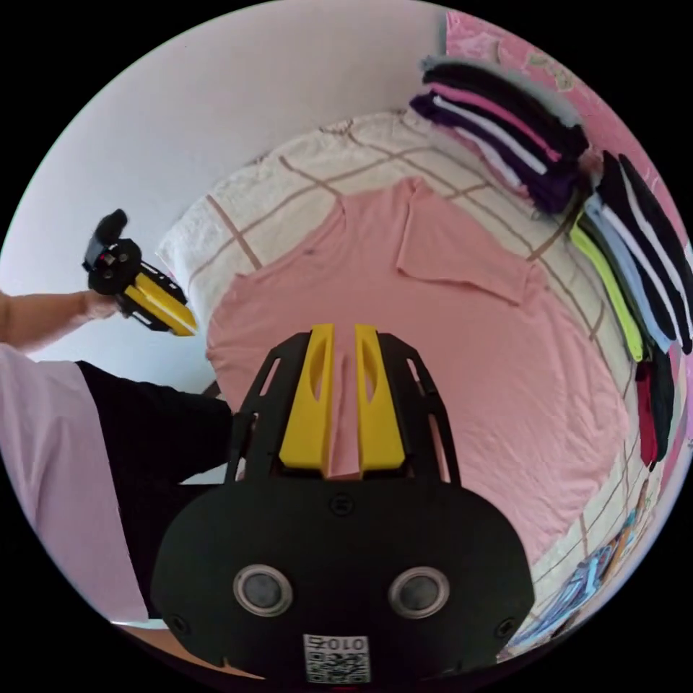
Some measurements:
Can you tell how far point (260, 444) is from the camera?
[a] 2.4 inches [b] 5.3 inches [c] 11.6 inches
[a]
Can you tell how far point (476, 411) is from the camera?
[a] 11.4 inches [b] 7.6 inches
[b]
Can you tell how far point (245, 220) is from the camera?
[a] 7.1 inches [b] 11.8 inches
[b]
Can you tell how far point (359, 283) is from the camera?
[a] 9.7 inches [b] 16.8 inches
[a]
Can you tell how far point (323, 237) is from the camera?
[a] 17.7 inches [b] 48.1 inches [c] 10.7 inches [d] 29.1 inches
[c]
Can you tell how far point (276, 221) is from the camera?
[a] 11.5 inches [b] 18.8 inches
[a]
